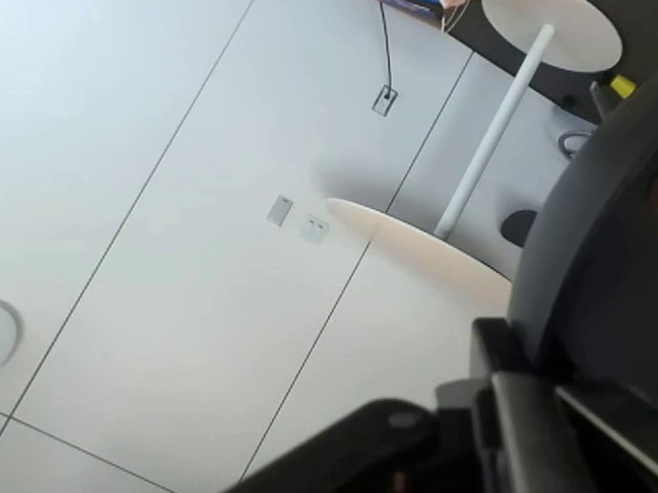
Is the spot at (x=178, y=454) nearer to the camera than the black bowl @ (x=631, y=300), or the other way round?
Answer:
The black bowl @ (x=631, y=300).
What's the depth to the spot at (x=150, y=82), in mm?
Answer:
3205 millimetres.
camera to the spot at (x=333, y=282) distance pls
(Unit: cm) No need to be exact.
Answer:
321 centimetres.
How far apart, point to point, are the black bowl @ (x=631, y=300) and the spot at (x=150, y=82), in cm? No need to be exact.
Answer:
320 centimetres.
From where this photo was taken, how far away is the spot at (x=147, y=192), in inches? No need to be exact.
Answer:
124 inches.
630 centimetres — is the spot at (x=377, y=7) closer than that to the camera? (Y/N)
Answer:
Y.
